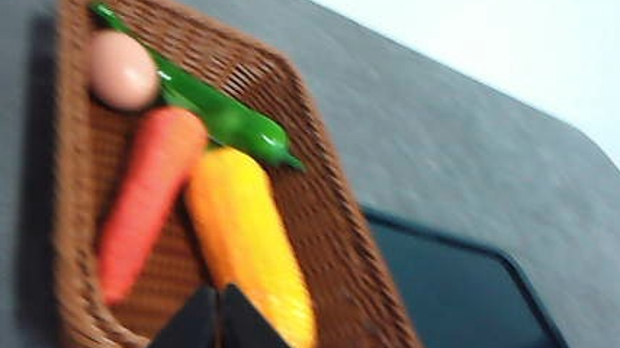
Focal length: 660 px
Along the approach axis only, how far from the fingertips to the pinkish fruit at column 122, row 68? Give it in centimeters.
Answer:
Roughly 30.3 centimeters ahead of the tips.
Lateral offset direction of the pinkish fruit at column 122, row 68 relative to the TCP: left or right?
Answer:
For the pinkish fruit at column 122, row 68, it's left.
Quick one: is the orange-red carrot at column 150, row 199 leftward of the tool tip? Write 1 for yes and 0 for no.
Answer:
1
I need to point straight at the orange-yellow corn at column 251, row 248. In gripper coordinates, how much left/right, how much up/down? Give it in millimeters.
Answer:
The gripper should go 17 millimeters right and 102 millimeters down.
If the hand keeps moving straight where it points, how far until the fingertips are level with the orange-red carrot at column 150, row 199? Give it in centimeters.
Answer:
Approx. 21.1 centimeters.
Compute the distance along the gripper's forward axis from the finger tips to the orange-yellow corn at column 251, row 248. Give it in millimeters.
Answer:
201 millimeters.
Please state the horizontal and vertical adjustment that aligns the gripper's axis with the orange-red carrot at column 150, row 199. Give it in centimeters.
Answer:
The in-plane displacement from the gripper axis to the orange-red carrot at column 150, row 199 amounts to 3.7 centimeters left and 7.8 centimeters down.
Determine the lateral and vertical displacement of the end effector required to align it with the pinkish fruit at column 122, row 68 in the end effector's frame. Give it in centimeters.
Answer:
To center the pinkish fruit at column 122, row 68 on the tool axis, the gripper moves 6.2 centimeters left and 3.0 centimeters down.
